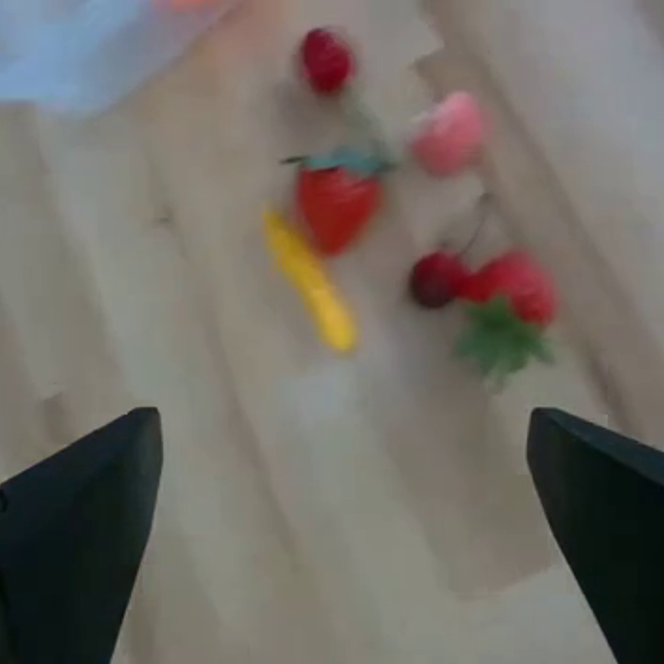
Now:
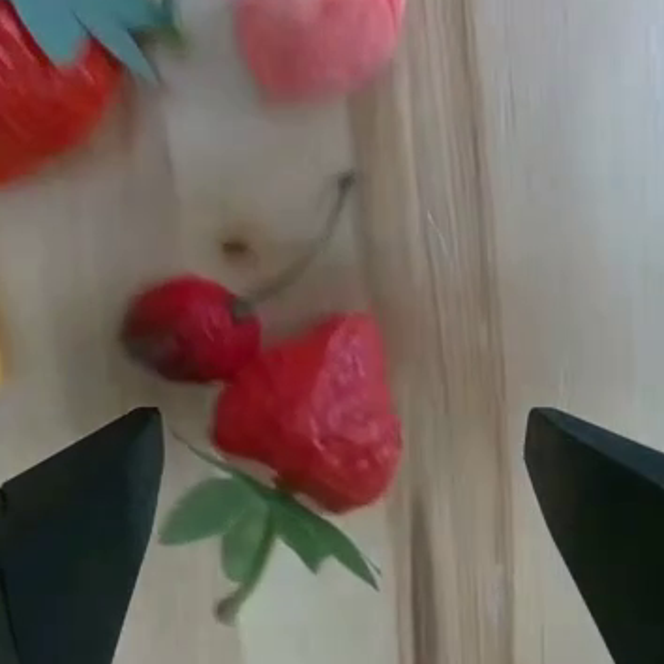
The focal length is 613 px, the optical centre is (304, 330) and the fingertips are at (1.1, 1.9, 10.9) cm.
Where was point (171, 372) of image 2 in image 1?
[436, 295]
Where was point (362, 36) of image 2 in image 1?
[467, 133]
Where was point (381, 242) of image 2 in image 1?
[511, 218]
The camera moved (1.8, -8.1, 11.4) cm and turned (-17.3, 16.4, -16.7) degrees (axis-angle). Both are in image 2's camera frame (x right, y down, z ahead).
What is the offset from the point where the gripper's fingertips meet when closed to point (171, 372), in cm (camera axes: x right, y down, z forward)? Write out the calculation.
Match in image 1: (436, 295)
Lens distortion: small
With the camera's turn undone = (436, 295) rotated by (17.3, -16.4, 16.7) degrees = (295, 121)
Shift in y = 121 - 372 = -251 px
Pixels from centre = 121 - 330 = -209 px
Depth = (focal length · move down - pixels from centre · move ahead) / shift = (613 · (-8.1) - (-209) · 11.4) / (-251) = (-4965.3 - (-2382.6)) / (-251) = -2582.7 / (-251) = 10.3 cm
Right of the camera = (x - centre x) · depth / focal length = (171 - 304) · 10.3 / 613 = -2.2 cm
Down from the camera = (y - centre y) · depth / focal length = (372 - 330) · 10.3 / 613 = 0.7 cm
Offset = (right, down, depth) - fingertips = (-2.2, 0.7, 10.3) - (1.1, 1.9, 10.9) = (-3.3, -1.2, -0.6) cm
Between the fingers? maybe
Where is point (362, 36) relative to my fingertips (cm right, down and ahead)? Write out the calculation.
Match in image 1: (467, 133)
Lens distortion: small
With the camera's turn undone = (467, 133) rotated by (17.3, -16.4, 16.7) degrees = (382, -44)
Shift in y = -44 - 36 = -80 px
Pixels from centre = -44 - 330 = -374 px
Depth = (focal length · move down - pixels from centre · move ahead) / shift = (613 · (-8.1) - (-374) · 11.4) / (-80) = (-4965.3 - (-4263.6)) / (-80) = -701.7 / (-80) = 8.8 cm
Right of the camera = (x - centre x) · depth / focal length = (362 - 304) · 8.8 / 613 = 0.8 cm
Down from the camera = (y - centre y) · depth / focal length = (36 - 330) · 8.8 / 613 = -4.2 cm
Offset = (right, down, depth) - fingertips = (0.8, -4.2, 8.8) - (1.1, 1.9, 10.9) = (-0.3, -6.1, -2.1) cm
Between the fingers? no
